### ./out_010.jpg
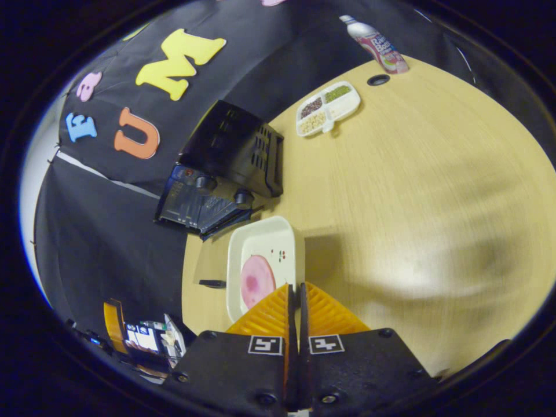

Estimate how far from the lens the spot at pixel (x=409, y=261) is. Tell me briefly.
That's 5.6 inches.
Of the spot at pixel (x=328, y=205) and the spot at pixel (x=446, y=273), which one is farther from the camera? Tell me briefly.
The spot at pixel (x=328, y=205) is further.
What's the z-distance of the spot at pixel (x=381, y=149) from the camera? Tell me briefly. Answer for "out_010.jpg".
Depth: 8.5 inches.
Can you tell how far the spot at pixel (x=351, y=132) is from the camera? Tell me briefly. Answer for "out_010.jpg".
10.5 inches, roughly.
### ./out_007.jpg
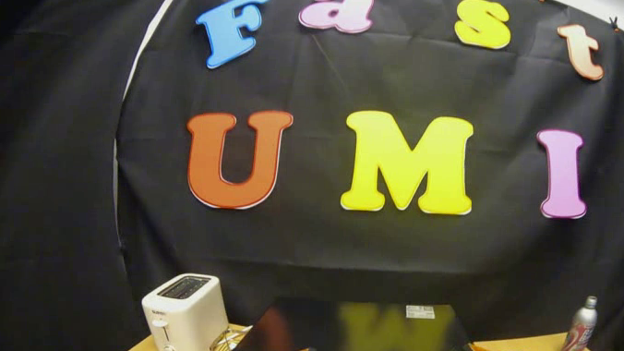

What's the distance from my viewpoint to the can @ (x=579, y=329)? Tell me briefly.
Its depth is about 12.6 inches.
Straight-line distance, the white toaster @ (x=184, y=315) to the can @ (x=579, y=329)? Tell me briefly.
Somewhere around 31.0 inches.
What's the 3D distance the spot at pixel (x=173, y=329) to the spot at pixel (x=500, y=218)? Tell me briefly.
~31.8 inches
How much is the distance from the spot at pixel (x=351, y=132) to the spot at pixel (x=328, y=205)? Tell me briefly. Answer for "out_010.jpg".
Roughly 5.8 inches in a straight line.
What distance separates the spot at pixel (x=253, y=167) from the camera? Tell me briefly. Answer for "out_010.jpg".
Around 12.8 inches.
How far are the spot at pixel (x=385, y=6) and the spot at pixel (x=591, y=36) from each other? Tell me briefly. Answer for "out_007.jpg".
approx 29.9 inches
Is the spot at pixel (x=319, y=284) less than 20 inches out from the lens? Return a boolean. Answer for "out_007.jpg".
false
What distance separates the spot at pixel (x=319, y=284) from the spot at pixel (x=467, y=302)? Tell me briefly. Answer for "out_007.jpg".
~15.4 inches
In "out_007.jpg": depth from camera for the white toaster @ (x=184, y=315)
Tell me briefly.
I'd estimate 18.4 inches.
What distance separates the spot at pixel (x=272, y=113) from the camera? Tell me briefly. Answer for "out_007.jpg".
Roughly 30.6 inches.
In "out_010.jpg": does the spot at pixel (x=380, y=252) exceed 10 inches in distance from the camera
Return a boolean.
false
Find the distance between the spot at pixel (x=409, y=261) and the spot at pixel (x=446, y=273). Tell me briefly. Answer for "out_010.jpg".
Just about 1.7 inches.
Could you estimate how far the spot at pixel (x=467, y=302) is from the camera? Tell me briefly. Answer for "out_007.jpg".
Roughly 24.0 inches from the viewpoint.
